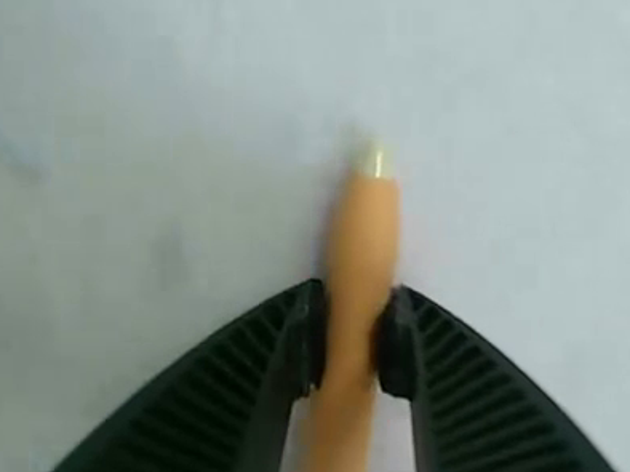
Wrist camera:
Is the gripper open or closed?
Closed around an object
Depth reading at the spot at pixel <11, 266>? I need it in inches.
approximately 5.6 in
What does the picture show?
A blurry close-up of black ribbed gripper fingers around an orange, pen-like object with a shiny metallic tip, against a pale surface.
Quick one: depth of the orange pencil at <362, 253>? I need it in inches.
approximately 5.2 in
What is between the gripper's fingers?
An orange pen-like object
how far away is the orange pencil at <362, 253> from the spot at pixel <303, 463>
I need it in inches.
approximately 1.7 in
